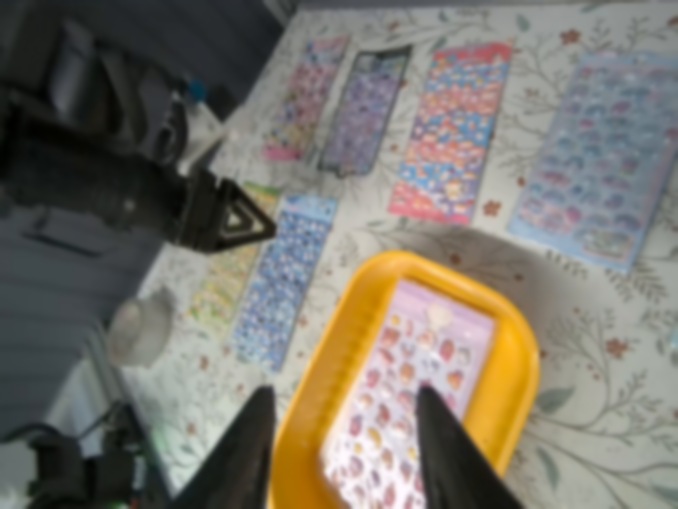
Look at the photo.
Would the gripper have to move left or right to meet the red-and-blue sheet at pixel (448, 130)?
right
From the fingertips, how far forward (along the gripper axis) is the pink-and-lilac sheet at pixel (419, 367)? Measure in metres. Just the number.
0.143
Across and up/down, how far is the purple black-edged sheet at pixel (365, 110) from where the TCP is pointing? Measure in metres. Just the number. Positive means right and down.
(+0.021, -0.018)
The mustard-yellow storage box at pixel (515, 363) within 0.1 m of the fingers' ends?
Nope.
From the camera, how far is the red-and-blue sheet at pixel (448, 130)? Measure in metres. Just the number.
0.378
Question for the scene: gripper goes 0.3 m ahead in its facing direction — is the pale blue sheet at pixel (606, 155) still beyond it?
Nope.
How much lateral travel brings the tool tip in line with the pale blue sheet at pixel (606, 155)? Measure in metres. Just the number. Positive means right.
+0.231
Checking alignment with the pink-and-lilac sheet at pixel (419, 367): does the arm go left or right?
right
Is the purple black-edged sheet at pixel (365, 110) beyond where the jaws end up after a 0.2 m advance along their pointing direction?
Yep.
